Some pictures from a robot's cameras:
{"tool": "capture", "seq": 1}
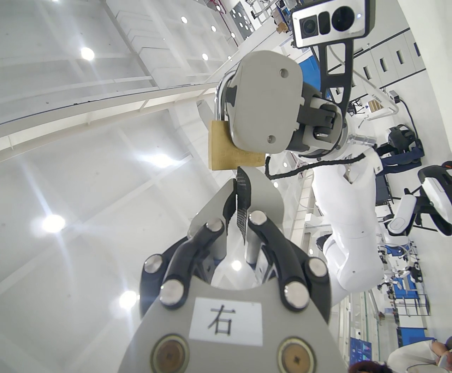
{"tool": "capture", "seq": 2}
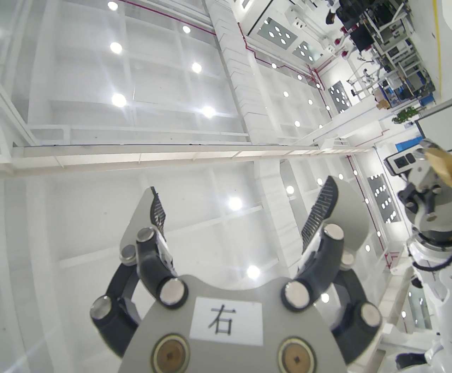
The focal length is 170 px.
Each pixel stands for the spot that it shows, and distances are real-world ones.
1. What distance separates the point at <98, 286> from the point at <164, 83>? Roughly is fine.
4.1 m.
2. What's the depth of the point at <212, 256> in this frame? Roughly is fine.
3.2 m.
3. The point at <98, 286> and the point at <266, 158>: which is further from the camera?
The point at <266, 158>.
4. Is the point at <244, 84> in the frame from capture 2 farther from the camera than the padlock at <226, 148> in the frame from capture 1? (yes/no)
Yes.
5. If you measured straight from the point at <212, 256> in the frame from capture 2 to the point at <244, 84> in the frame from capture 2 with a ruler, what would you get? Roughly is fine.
4.3 m.
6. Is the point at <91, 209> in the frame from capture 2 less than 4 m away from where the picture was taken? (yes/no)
Yes.
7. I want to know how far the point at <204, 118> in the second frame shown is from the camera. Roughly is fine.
4.0 m.
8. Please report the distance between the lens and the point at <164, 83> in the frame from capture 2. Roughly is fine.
3.7 m.
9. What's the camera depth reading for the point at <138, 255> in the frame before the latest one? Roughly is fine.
2.9 m.
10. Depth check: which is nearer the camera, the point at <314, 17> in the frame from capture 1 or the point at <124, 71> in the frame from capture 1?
The point at <314, 17> in the frame from capture 1.
